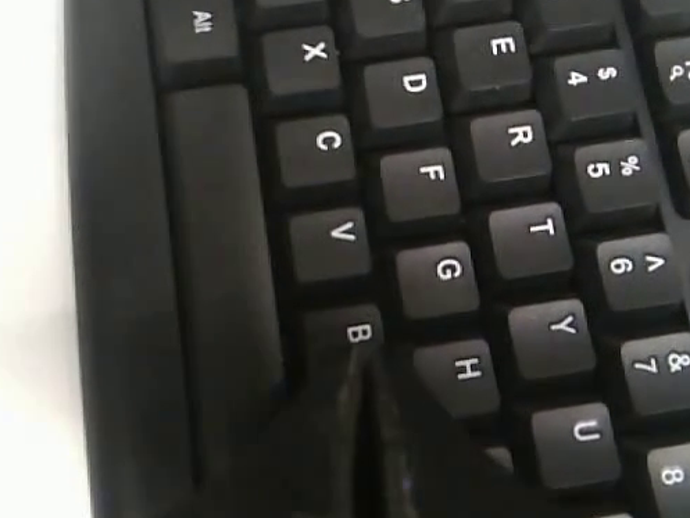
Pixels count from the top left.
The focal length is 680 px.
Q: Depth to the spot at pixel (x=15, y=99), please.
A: About 14.9 cm.
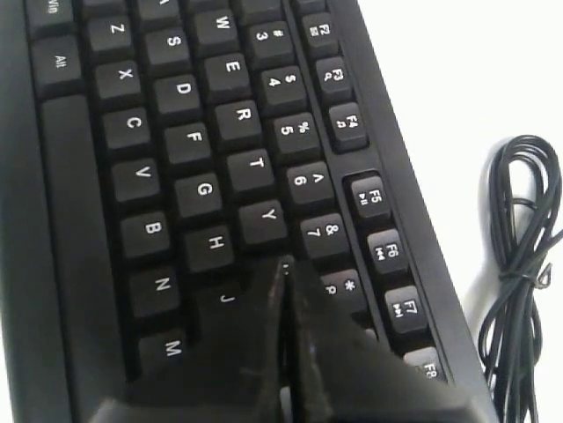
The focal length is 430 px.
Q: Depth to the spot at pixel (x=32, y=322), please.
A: About 13.4 cm.
